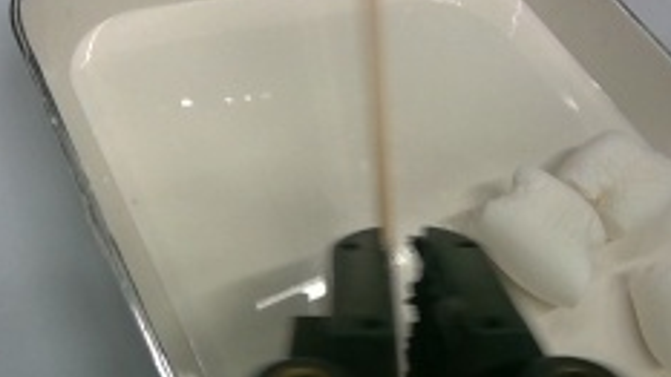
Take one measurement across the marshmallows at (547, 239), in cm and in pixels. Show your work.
Actual span ≈ 2.5 cm
Opposite edges: (502, 194), (589, 281)
Span in the image = √((589 − 502)² + (281 − 194)²) = 123 px
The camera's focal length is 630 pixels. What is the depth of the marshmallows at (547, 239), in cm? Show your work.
Depth = focal length × actual span / span in the image = 630 × 2.5 / 123 = 12.8 cm
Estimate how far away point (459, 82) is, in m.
0.17
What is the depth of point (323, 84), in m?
0.15
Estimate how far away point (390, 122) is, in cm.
15.2
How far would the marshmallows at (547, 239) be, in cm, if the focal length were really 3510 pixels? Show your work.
Depth = focal length × actual span / span in the image = 3510 × 2.5 / 123 = 71.3 cm
